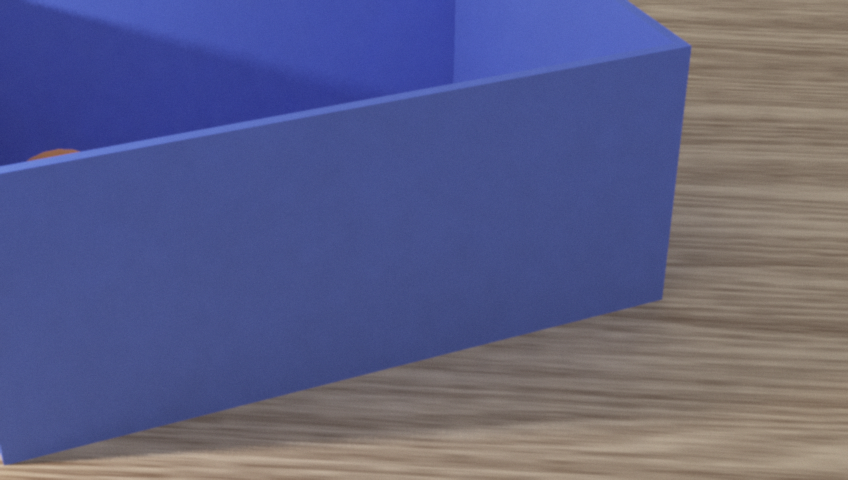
Question: between the spot at pixel 238,167 and the spot at pixel 129,136 which is further from camera
Answer: The spot at pixel 129,136

Question: From the camera's point of view, is the spot at pixel 120,297 more than 50 cm away? (Y/N)
Answer: Y

Question: Estimate the distance between the camera and the spot at pixel 451,192.
Answer: 80.6 cm

Question: Distance of the spot at pixel 414,83 from the lens?
Answer: 111.5 cm

Question: Give the 3D distance separating the spot at pixel 414,83 and the spot at pixel 78,397.
Answer: 43.3 cm

Question: I'm checking: the spot at pixel 675,165 further than 50 cm from the camera? (Y/N)
Answer: Y

Question: Please verify whether the lens is less than 100 cm from the spot at pixel 78,397. (Y/N)
Answer: Y

